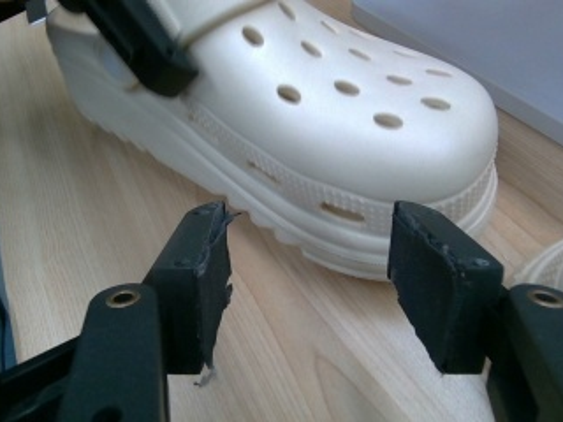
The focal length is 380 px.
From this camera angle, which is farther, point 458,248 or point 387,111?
point 387,111

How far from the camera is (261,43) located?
0.147 meters

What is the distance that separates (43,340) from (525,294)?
214mm

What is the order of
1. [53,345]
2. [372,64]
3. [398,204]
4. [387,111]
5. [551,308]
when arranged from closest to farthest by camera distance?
1. [551,308]
2. [398,204]
3. [387,111]
4. [372,64]
5. [53,345]

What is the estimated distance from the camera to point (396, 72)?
0.486ft

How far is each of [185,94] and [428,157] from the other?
9.8 centimetres

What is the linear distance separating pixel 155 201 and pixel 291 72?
0.412 feet

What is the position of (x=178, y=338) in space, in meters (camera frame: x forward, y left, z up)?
(0.071, 0.019, -0.024)

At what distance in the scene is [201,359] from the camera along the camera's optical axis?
0.072 metres

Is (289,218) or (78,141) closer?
(289,218)

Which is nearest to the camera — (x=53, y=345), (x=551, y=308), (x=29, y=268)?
(x=551, y=308)

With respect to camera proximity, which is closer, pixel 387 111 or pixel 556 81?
pixel 387 111

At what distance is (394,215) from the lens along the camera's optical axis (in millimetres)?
98

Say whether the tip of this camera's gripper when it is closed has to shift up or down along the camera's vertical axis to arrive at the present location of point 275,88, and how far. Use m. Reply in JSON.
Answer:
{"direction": "up", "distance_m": 0.052}

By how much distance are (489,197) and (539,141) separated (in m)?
0.066

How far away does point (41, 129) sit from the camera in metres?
0.286

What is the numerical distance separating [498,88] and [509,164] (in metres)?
0.047

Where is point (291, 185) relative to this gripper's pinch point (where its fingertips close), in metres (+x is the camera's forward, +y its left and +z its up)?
(0.039, 0.004, 0.017)

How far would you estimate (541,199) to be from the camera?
18.3cm

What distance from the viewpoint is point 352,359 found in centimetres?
16.1

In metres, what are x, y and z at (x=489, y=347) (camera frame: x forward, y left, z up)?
(0.073, -0.040, -0.026)

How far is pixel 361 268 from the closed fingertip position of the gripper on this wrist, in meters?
0.060

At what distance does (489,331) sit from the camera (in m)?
0.073

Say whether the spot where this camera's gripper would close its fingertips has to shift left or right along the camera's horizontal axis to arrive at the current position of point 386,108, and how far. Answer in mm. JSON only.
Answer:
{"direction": "right", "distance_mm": 27}

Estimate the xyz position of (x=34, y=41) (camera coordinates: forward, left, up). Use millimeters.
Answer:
(359, 235, 161)

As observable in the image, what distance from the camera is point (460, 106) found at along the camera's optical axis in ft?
0.471
